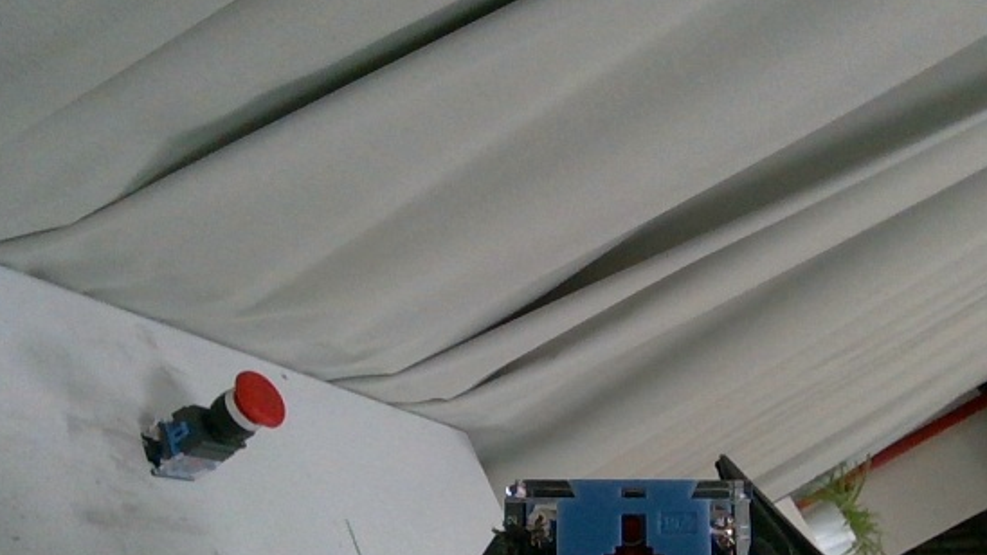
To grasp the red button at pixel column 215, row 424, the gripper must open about 3.5 centimeters.
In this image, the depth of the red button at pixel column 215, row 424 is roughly 41.4 centimeters.
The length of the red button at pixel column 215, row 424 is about 8.4 centimeters.
